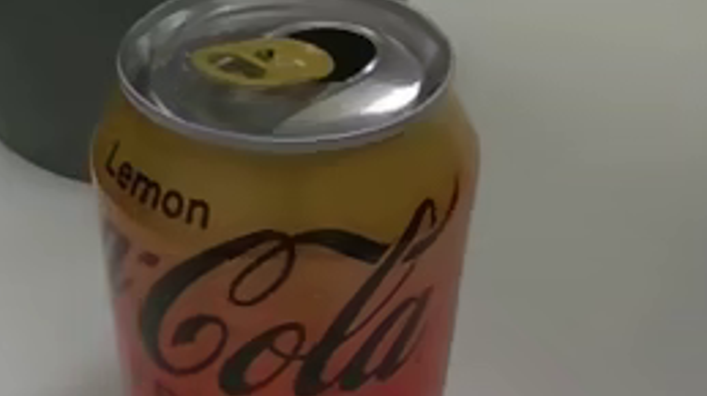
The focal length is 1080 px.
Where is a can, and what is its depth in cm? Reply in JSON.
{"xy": [285, 222], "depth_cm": 16.0}
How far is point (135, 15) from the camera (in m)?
0.313
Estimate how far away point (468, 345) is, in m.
0.301
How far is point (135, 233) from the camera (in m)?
0.170
